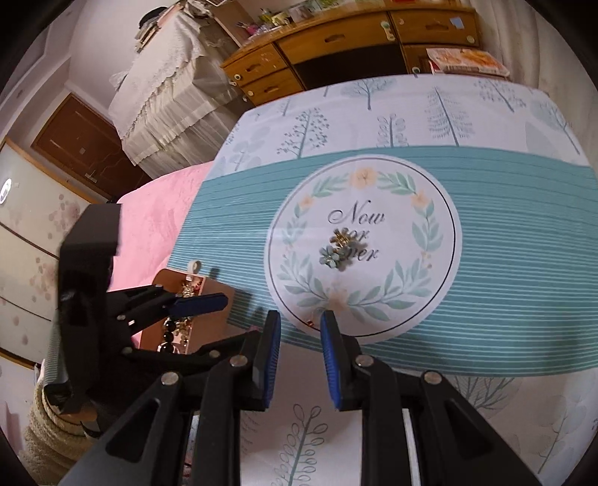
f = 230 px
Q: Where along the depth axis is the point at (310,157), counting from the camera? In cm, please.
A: 28.7cm
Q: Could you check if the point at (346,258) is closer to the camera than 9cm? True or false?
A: false
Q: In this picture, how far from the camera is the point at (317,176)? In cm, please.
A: 26.8cm
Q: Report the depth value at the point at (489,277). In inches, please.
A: 5.5in
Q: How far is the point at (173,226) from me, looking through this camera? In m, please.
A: 0.669m
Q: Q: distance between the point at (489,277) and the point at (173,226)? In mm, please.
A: 789mm
